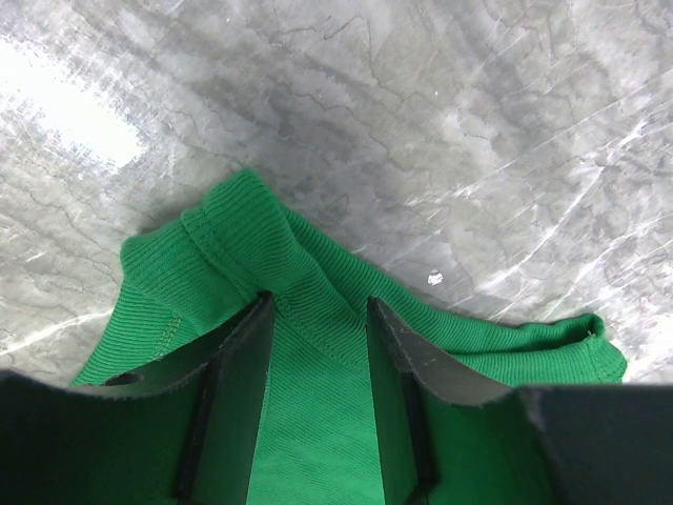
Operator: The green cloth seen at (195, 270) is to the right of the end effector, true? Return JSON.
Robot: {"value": false}
